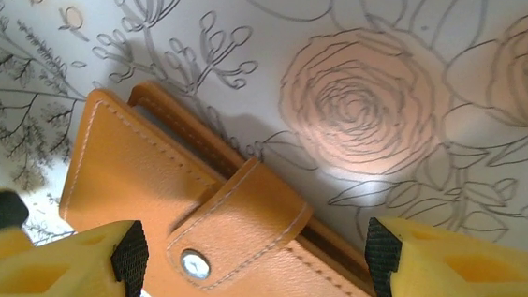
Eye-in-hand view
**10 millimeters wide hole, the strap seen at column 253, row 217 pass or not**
No

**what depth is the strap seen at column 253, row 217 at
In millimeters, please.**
92 millimeters

